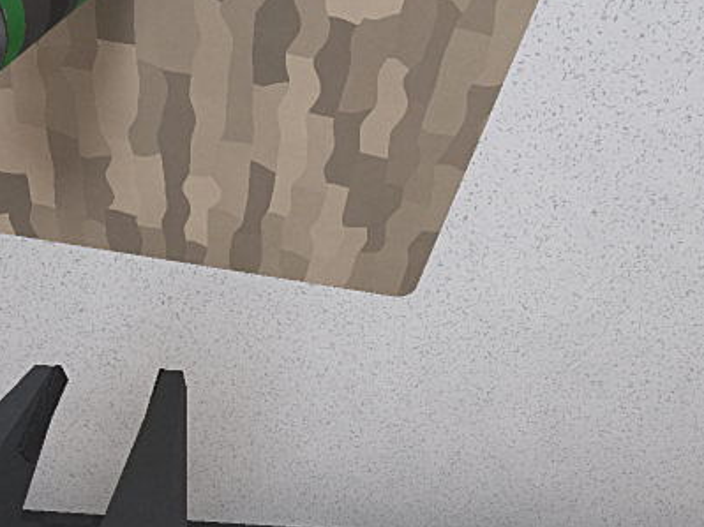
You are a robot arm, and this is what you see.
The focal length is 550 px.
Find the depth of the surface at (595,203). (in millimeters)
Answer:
The surface at (595,203) sits about 359 mm away.
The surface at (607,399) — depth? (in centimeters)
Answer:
The depth is 51.0 cm.
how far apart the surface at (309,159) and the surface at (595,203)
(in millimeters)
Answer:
Best guess: 187 mm.
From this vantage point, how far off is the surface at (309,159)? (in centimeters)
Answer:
Depth: 33.3 cm.
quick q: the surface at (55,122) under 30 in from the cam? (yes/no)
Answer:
yes
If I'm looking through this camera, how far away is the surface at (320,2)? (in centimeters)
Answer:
Its depth is about 26.9 cm.
